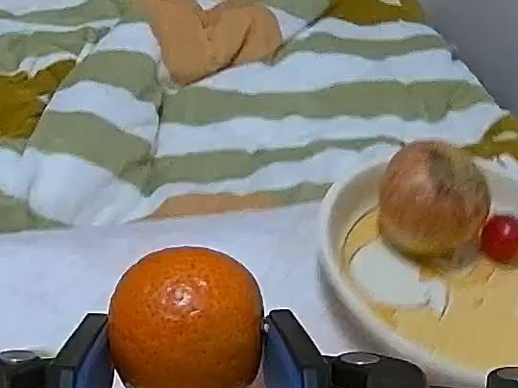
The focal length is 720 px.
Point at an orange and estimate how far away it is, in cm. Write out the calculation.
Location: (185, 330)
Opposite edges: (109, 332), (263, 332)
Size in pixels = 263 - 109 = 154 px
Physical size ≈ 3.1 cm
Distance from the camera = focal length * physical size / size in pixels = 720 * 3.1 / 154 = 14.5 cm
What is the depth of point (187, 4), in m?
1.04
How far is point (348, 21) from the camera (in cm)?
111.3
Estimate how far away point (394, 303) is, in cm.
40.5
